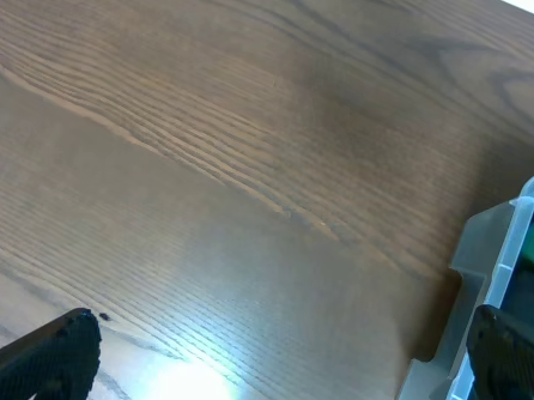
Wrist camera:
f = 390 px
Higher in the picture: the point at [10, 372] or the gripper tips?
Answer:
The gripper tips.
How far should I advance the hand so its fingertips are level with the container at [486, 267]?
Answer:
Approximately 18.3 centimeters.
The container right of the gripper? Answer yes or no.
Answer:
Yes.
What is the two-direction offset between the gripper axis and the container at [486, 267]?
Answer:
Right 17.1 centimeters; down 12.1 centimeters.
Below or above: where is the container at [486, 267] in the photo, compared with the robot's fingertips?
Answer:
Above.
